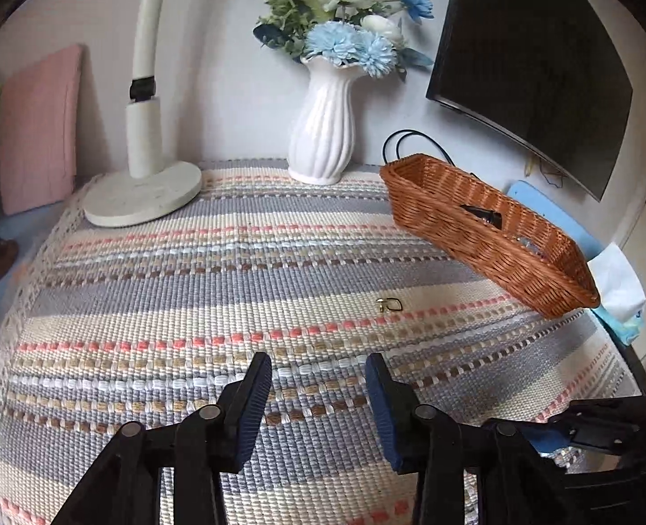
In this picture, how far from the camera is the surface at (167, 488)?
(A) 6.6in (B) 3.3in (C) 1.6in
(B)
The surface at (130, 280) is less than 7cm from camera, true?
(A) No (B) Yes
(A)
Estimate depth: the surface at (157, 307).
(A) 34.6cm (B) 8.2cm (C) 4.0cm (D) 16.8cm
(D)
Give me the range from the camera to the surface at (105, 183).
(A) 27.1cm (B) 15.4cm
(A)
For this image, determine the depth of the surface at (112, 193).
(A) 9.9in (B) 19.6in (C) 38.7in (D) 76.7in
(A)
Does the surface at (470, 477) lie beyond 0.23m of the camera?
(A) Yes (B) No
(B)
